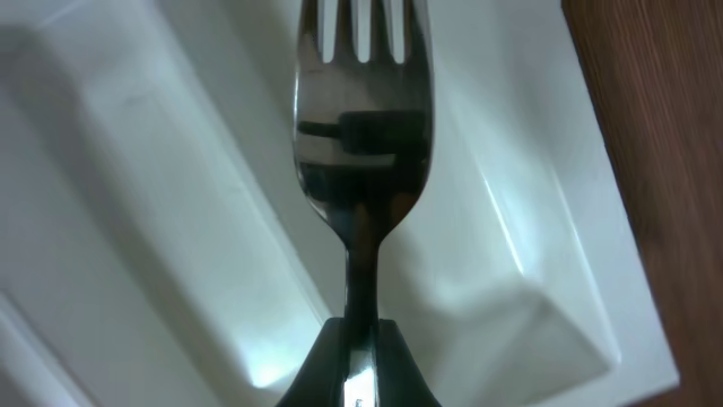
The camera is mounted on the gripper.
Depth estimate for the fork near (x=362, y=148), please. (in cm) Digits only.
8.7
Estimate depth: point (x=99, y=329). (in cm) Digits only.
18.8
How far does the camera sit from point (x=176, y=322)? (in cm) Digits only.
19.1
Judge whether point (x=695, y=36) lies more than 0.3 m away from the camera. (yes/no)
No
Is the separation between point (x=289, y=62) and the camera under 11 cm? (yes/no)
No
